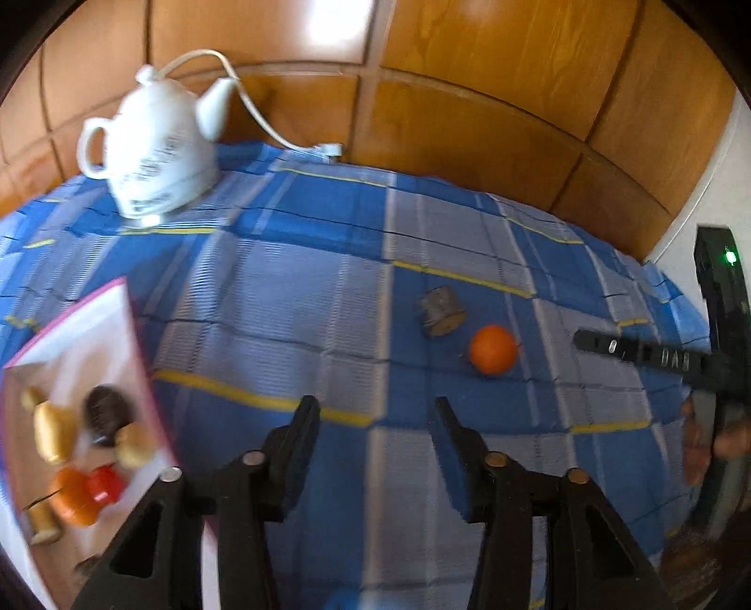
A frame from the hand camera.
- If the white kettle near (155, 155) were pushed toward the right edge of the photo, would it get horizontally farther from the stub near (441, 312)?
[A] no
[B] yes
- [A]
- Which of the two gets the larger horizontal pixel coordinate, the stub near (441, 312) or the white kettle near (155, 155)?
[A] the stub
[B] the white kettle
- [A]
